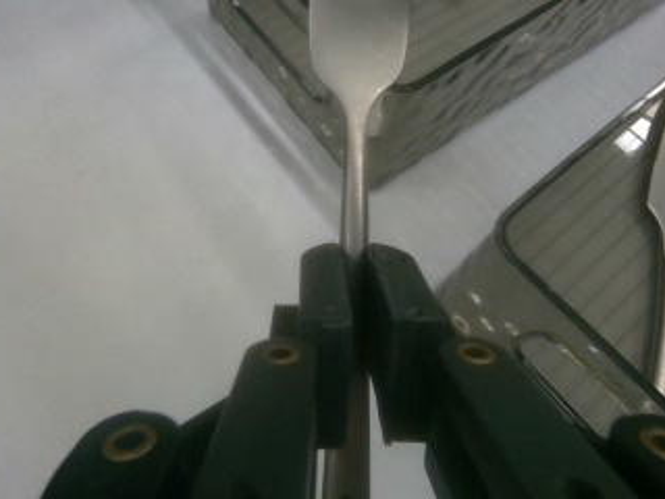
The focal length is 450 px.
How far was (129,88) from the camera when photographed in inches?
9.28

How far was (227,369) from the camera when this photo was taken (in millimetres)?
191

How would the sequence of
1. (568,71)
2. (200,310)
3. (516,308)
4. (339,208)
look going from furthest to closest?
(568,71) → (339,208) → (200,310) → (516,308)

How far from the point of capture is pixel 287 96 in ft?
0.761

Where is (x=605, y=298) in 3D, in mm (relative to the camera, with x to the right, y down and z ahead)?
(127, 23, 216)

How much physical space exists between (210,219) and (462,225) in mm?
122

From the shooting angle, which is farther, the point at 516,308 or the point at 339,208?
the point at 339,208

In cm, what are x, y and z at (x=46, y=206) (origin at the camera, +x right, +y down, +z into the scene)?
(-13.7, -2.0, 20.9)

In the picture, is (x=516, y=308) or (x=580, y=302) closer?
(x=516, y=308)

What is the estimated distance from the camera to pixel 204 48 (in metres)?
0.249

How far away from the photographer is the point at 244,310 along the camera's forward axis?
0.657 feet

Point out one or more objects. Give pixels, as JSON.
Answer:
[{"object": "fork", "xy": [354, 125]}]

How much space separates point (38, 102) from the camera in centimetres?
22.8

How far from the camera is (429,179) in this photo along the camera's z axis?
23.2cm

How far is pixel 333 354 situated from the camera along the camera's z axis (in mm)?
70

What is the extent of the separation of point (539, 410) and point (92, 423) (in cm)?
18.0

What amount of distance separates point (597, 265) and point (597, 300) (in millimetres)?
18

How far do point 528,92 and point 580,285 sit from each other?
0.112m
